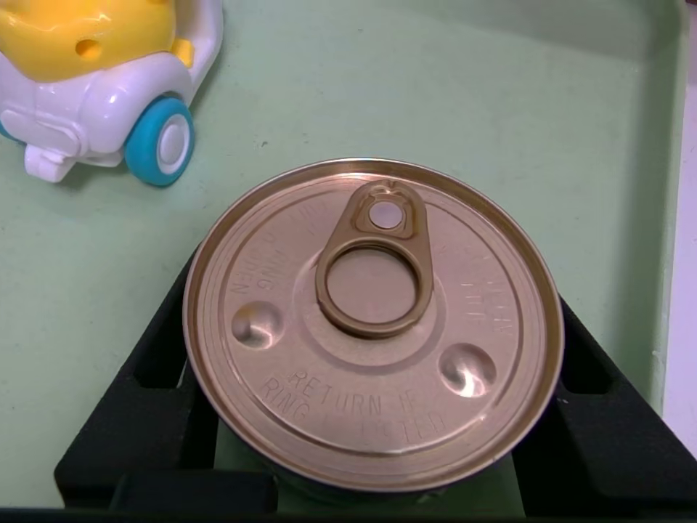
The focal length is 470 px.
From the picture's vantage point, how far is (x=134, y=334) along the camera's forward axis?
0.122 m

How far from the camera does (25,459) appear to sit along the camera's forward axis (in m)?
0.108

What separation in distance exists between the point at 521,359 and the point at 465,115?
0.097 meters

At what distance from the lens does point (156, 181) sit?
0.132 metres

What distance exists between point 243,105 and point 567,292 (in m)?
0.115

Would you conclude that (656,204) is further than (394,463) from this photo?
Yes

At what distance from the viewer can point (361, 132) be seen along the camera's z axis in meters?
0.154

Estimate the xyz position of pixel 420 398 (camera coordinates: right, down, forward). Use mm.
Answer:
(12, 24, 82)

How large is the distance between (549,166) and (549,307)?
7.4 cm

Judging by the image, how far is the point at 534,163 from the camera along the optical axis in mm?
152

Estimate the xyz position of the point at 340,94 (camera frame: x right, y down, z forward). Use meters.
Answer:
(-0.003, -0.056, 0.161)

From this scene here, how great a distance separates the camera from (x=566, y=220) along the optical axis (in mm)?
143

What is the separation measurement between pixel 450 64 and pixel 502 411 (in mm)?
129

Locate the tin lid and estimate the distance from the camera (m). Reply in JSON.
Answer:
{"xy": [374, 319], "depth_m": 0.086}

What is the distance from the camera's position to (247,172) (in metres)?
0.144

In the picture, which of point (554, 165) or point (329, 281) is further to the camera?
point (554, 165)

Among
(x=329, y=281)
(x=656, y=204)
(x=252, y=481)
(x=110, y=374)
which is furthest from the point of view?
(x=656, y=204)

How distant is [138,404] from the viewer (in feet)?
0.258
